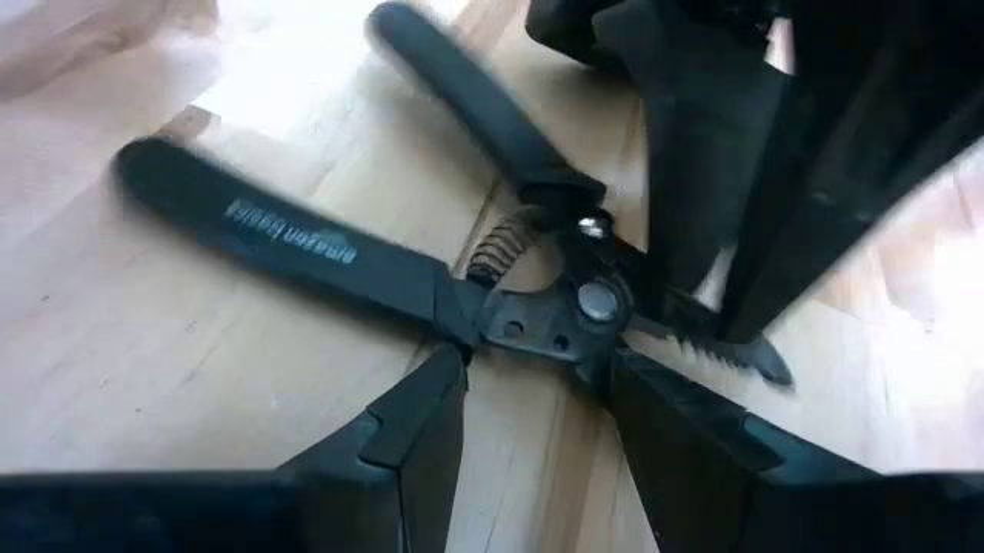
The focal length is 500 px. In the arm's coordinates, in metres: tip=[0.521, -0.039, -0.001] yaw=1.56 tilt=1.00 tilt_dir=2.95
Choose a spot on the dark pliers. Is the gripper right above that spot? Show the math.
Dark pliers: at (523, 300)
Spot straight below the gripper: (542, 367)
Offset right in the picture ≈ -0.005 m
Offset up in the picture ≈ 0.013 m
Picture right, in the arm's axes = (cos(yaw), sin(yaw)) = (cos(1.56), sin(1.56)) = (0.011, 1.000)
Picture up, in the arm's axes = (-sin(yaw), cos(yaw)) = (-1.000, 0.011)
Move = offset right × picture right + offset up × picture up = -0.005 × (0.011, 1.000) + 0.013 × (-1.000, 0.011) = (-0.013, -0.005) m
New position = tip + move = (0.521, -0.039) + (-0.013, -0.005) = (0.508, -0.044) m
Length of the move = √((-0.013)² + (-0.005)²) = 0.014 m
Lined up (within 0.02 m)? 0.014 < 0.02, so yes
